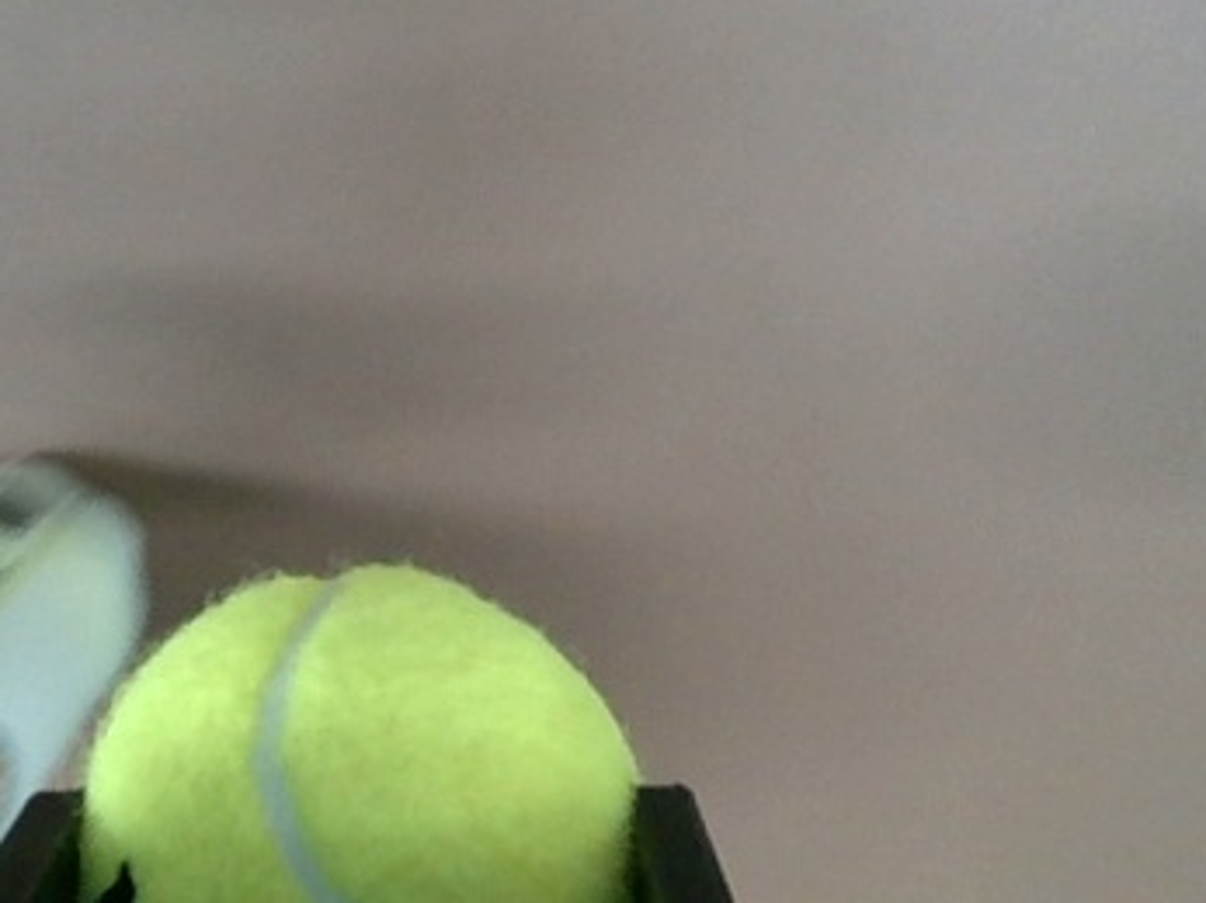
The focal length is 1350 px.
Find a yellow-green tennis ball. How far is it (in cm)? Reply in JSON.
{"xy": [359, 797], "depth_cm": 12.0}
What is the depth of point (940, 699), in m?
0.365
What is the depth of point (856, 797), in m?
0.382
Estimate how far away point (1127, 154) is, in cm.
29.9
